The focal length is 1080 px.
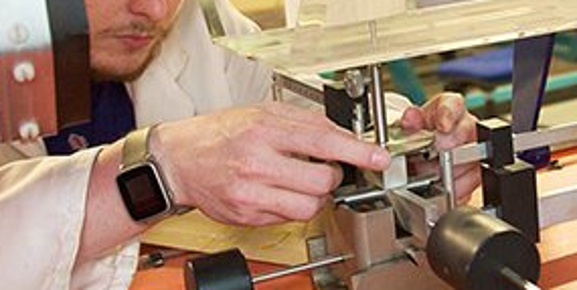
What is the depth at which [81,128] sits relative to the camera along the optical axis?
156 cm

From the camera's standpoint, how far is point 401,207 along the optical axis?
3.17 ft

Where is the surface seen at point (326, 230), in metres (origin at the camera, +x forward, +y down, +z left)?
(1.05, 0.08, -0.04)

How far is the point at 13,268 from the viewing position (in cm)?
106

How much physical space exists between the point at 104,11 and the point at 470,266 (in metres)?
0.77

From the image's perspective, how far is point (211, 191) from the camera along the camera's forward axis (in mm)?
1015

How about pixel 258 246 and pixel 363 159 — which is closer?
pixel 363 159

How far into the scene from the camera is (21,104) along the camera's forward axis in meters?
0.71

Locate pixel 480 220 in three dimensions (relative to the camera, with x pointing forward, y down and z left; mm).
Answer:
(815, 57, -146)

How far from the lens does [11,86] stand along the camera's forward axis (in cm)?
69

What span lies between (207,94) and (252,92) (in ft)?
0.34

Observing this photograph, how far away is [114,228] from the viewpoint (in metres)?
1.07

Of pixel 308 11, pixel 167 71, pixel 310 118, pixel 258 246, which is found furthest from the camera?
pixel 167 71

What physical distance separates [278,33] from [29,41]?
0.80ft

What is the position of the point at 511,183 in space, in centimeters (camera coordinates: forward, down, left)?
(94, 3, -20)

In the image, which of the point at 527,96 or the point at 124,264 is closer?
the point at 124,264

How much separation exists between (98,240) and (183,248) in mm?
189

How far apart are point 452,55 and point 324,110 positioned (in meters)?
2.89

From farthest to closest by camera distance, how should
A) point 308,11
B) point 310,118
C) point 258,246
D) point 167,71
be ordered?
point 167,71 → point 258,246 → point 310,118 → point 308,11

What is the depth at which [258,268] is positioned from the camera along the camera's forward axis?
116 cm

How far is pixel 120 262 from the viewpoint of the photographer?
1.09 meters

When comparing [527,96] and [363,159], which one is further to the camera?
[527,96]

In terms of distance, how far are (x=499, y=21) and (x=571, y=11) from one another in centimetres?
9
